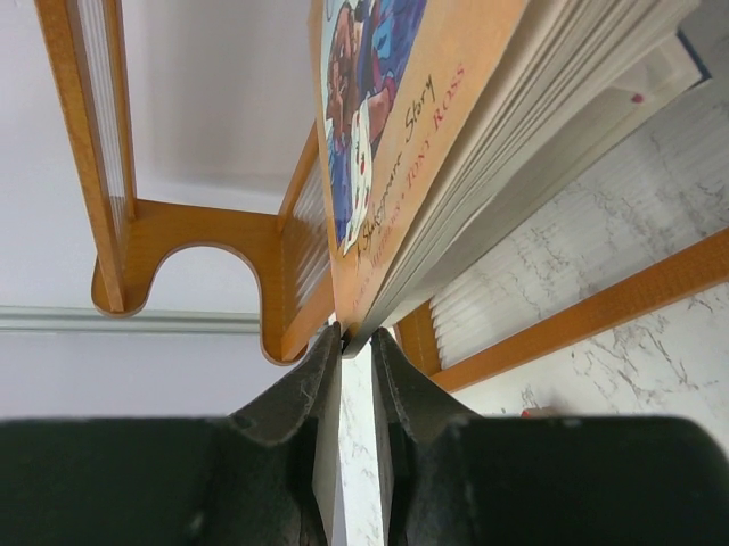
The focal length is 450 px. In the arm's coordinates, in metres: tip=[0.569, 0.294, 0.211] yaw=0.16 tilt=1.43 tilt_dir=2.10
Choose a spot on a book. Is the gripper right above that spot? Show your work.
Book: at (441, 96)
Where the gripper would land: (715, 357)
Error right in the picture ≈ 0.074 m, after correcting for the viewing angle (in raw pixels, the point is left of the landing spot)
Error up in the picture ≈ 0.037 m
Picture right, in the arm's axes = (cos(yaw), sin(yaw)) = (cos(0.16), sin(0.16)) = (0.987, 0.159)
Picture up, in the arm's axes = (-sin(yaw), cos(yaw)) = (-0.159, 0.987)
Move = error right × picture right + error up × picture up = 0.074 × (0.987, 0.159) + 0.037 × (-0.159, 0.987) = (0.067, 0.048) m
Goal = tip + move = (0.569, 0.294) + (0.067, 0.048) = (0.636, 0.342) m
Distance to move = √(0.067² + 0.048²) = 0.082 m
Lined up (within 0.02 m)? 0.082 ≥ 0.02, so no
